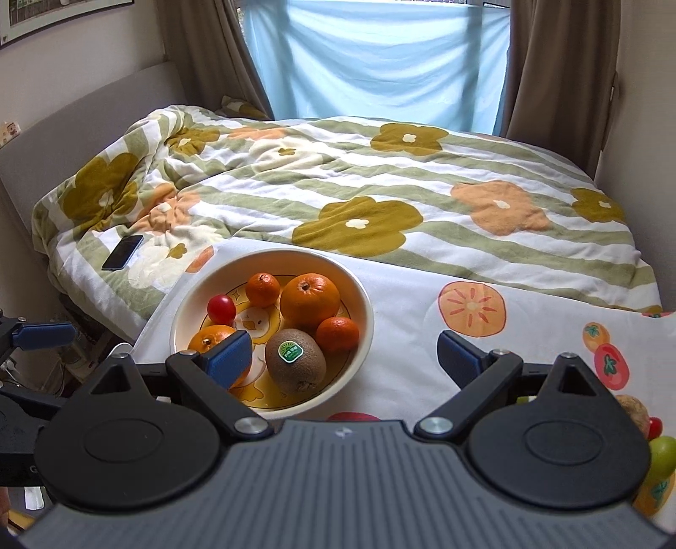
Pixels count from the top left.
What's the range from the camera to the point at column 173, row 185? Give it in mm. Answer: 921 mm.
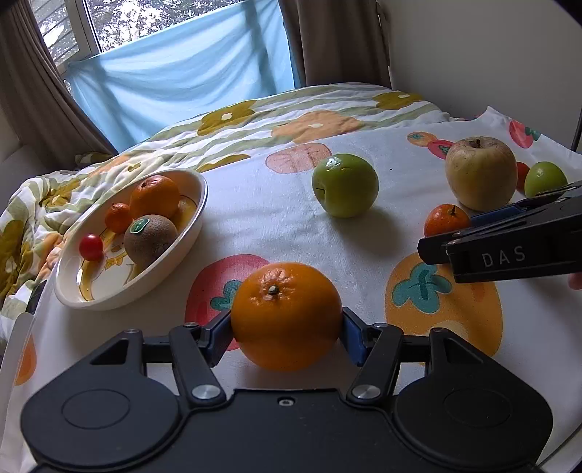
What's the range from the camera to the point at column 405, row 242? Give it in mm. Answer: 196 mm.
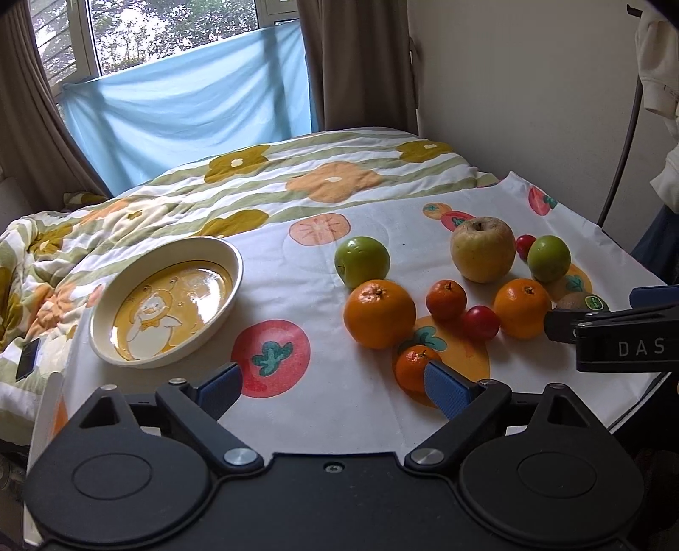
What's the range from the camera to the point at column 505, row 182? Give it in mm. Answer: 463 mm.
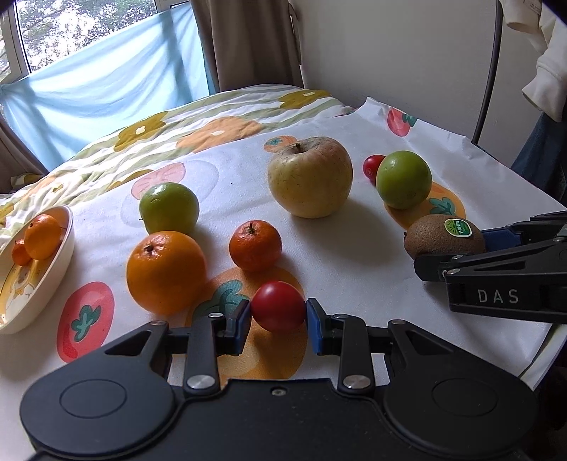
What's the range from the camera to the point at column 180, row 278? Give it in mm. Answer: 162 mm.
